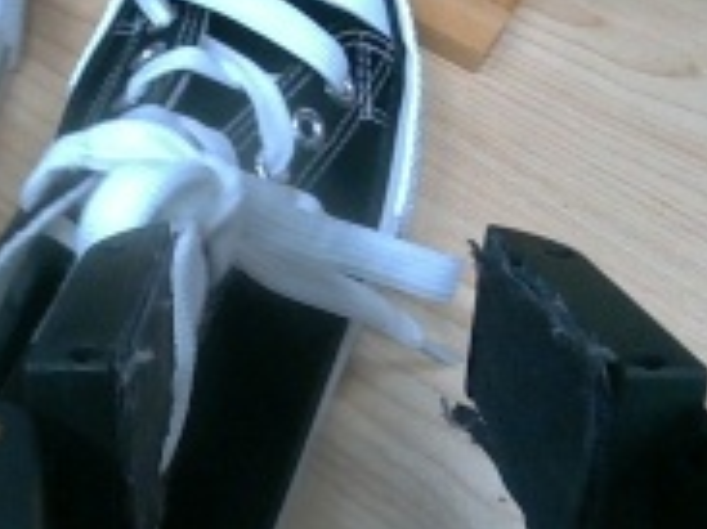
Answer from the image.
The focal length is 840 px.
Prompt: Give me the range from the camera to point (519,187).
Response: That's 9.9 inches.

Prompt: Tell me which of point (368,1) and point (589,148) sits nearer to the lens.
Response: Point (368,1).

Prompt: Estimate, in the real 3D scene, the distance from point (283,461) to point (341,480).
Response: Best guess: 1.2 inches.

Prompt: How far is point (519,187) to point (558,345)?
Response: Best guess: 6.7 inches.

